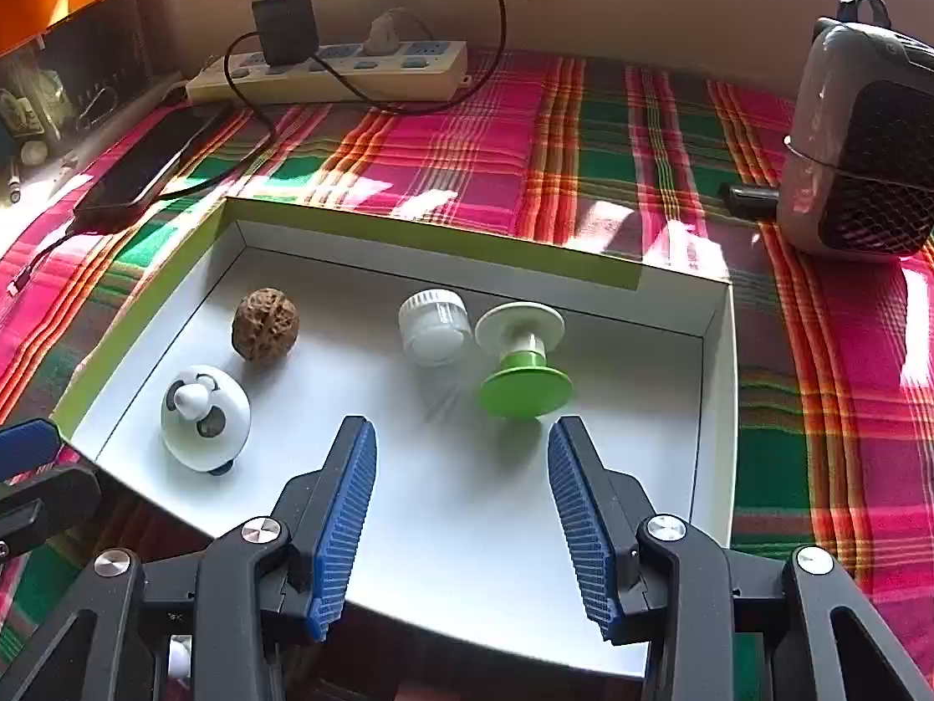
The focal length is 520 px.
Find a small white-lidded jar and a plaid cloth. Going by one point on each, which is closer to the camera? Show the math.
Small white-lidded jar: pixel (435, 324), depth: about 19.2 cm
Plaid cloth: pixel (625, 157), depth: about 31.1 cm
Compare the depths: 19.2 < 31.1
Answer: small white-lidded jar
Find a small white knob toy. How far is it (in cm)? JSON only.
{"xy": [202, 414], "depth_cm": 17.2}
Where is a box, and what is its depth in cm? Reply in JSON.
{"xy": [462, 550], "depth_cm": 15.7}
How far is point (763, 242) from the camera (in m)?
0.251
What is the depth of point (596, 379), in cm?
19.8
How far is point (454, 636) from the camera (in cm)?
11.0
